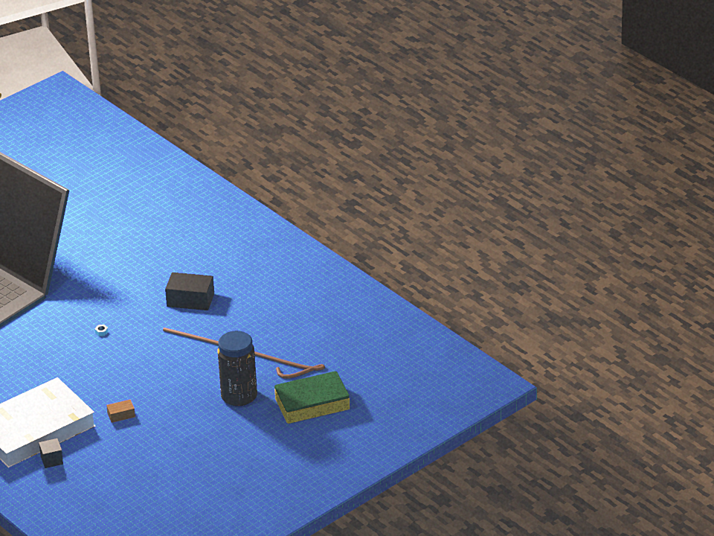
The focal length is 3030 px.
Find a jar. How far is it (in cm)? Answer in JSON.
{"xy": [237, 368], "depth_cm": 504.8}
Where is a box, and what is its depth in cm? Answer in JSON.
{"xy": [190, 291], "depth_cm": 529.7}
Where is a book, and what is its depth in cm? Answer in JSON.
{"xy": [40, 420], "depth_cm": 504.2}
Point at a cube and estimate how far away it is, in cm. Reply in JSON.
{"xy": [50, 453], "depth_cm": 497.7}
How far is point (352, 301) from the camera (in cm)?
532.4
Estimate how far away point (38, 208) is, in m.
5.332
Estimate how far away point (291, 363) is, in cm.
518.1
